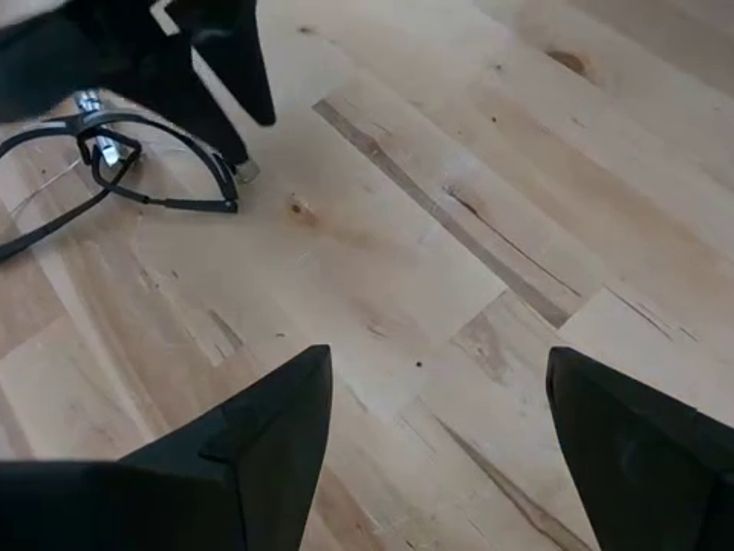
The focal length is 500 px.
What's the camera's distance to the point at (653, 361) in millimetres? roughly 214 mm
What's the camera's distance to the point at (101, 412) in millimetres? roughly 241 mm
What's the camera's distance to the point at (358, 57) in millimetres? roughly 319 mm
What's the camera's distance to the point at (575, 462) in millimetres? roughly 90 mm
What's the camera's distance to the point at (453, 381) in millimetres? roughly 223 mm
